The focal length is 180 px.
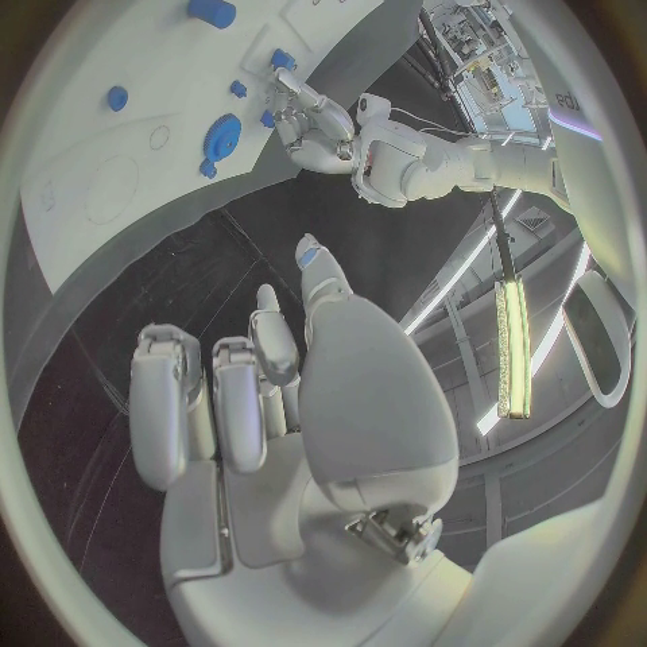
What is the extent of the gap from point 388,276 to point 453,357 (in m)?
2.10

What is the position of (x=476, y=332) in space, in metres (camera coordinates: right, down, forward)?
(2.484, 0.115, 2.192)

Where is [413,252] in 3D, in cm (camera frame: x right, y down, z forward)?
(68.3, -40.2, 115.4)

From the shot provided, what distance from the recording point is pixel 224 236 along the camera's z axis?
71.5 centimetres

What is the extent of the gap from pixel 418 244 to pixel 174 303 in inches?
56.96

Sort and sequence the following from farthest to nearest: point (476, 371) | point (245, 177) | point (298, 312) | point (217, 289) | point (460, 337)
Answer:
point (460, 337) > point (476, 371) > point (298, 312) > point (217, 289) > point (245, 177)

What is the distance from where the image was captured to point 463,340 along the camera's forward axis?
2.01m

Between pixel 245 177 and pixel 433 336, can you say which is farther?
pixel 433 336

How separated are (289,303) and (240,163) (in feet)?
2.09

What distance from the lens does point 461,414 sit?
6.598 ft

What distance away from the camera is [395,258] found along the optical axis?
1159 mm

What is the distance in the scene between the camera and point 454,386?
230.3cm

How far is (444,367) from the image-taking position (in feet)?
8.19

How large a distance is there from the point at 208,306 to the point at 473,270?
3.96m

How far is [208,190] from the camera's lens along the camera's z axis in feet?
0.85

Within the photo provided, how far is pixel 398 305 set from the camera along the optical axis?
1324 mm

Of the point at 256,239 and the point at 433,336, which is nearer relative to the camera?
the point at 256,239

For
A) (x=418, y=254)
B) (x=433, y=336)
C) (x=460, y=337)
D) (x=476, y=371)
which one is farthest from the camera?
(x=433, y=336)

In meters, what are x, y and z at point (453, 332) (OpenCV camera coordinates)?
(2.244, 0.121, 2.499)

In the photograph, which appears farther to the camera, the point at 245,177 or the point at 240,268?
the point at 240,268

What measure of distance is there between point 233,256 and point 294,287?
1.106 feet

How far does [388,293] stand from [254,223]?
0.98 m

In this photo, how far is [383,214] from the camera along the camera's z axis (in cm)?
103.1
